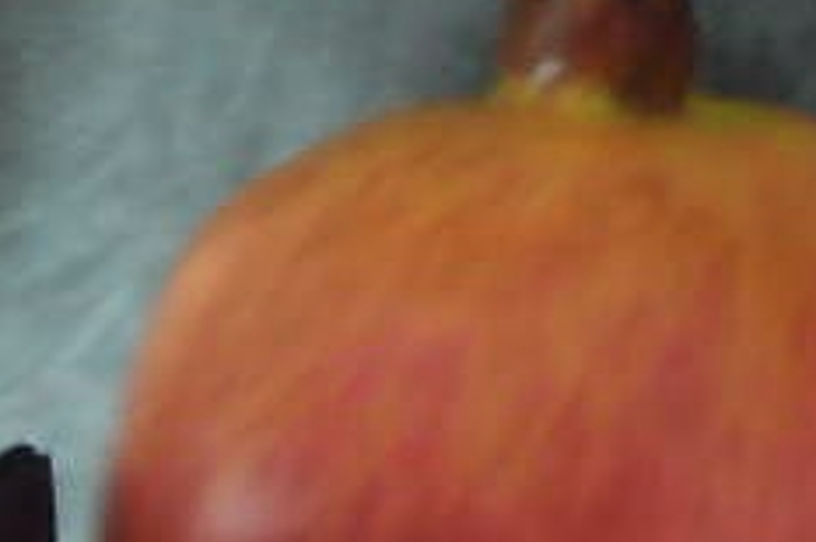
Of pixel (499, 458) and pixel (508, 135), pixel (508, 135) is lower.
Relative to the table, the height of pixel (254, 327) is 6 cm.
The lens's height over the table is 16 cm.
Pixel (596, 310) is 6 cm above the table.
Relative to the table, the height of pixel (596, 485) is 7 cm.
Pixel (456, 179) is 5 cm above the table.
